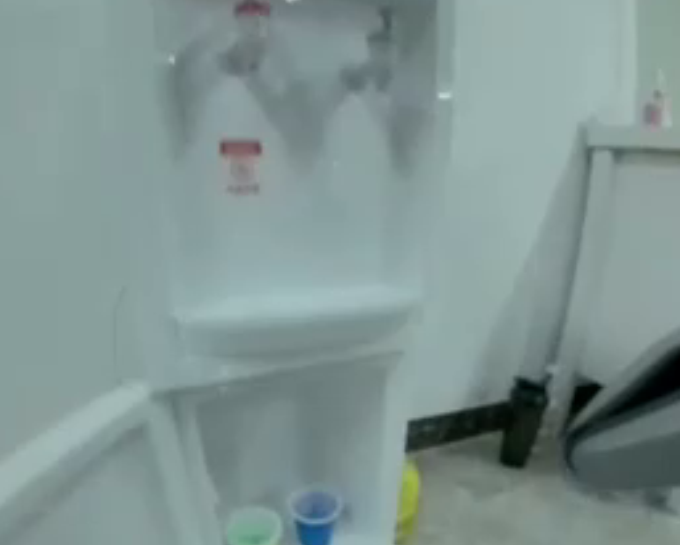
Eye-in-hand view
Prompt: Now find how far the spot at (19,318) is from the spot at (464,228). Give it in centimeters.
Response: Approximately 77.9cm.

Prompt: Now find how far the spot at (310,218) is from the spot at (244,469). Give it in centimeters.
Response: Approximately 40.8cm.

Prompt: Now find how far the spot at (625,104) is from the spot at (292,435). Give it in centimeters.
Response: Approximately 123.0cm.

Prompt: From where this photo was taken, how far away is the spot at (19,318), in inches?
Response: 18.3in.

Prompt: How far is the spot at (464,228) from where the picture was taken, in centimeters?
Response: Estimated at 82.0cm.

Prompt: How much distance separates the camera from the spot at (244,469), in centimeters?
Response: It's 55.2cm away.

